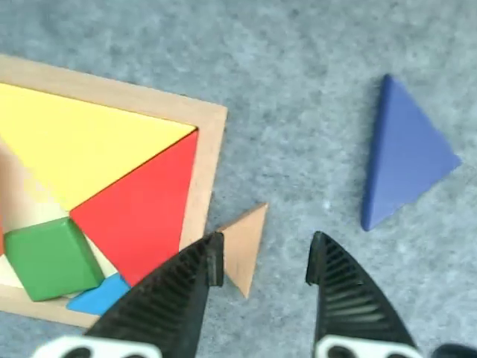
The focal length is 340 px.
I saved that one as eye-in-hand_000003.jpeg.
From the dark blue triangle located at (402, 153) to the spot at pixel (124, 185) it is 11.4 centimeters.
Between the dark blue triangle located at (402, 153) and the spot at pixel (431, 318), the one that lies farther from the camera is the spot at pixel (431, 318).
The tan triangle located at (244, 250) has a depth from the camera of 15.0 centimeters.
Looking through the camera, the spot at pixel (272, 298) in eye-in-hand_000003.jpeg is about 16.8 centimeters away.
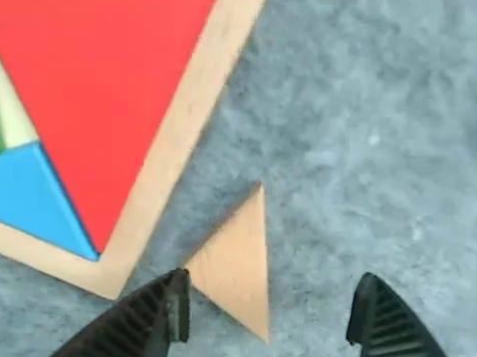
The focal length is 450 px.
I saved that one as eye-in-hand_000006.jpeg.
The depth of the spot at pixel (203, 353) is 14.3 centimeters.
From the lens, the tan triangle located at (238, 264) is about 11.8 centimeters away.
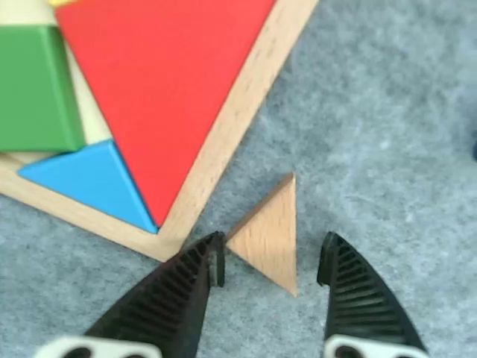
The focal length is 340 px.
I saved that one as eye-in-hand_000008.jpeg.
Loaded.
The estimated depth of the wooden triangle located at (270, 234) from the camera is 11.0 centimeters.
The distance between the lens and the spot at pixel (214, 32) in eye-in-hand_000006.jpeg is 10.1 centimeters.
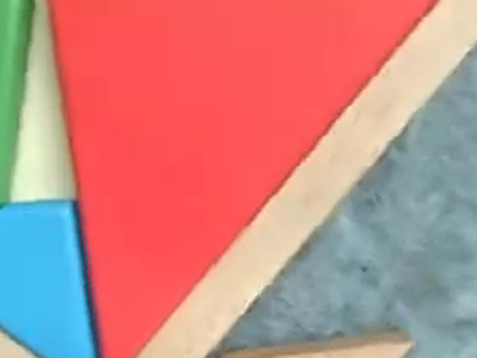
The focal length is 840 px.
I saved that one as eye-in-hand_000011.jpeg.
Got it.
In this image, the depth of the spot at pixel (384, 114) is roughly 13.9 centimeters.
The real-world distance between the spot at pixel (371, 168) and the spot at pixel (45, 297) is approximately 6.0 centimeters.
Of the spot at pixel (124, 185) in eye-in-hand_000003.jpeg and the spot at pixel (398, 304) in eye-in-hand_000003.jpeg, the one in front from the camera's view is the spot at pixel (124, 185) in eye-in-hand_000003.jpeg.
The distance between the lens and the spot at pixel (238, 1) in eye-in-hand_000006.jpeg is 9.9 centimeters.
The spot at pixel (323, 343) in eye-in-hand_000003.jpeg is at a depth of 7.5 centimeters.
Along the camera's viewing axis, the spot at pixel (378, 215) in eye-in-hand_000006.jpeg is 12.7 centimeters out.
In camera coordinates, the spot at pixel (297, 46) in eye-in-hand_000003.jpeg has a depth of 13.3 centimeters.
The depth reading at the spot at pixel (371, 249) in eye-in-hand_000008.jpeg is 12.6 centimeters.
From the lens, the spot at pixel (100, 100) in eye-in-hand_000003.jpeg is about 13.2 centimeters away.
